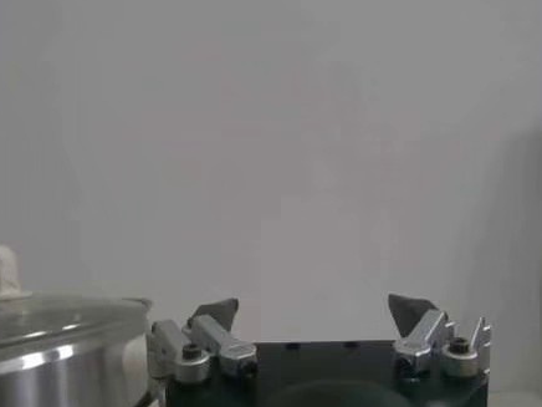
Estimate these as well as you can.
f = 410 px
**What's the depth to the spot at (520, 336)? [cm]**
64.0 cm.

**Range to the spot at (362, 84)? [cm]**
68.4 cm.

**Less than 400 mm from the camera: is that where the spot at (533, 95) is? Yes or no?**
No.

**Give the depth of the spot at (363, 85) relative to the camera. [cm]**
68.4 cm.

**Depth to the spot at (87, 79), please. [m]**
0.682 m.

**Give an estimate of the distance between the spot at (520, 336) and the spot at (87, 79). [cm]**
81.6 cm.

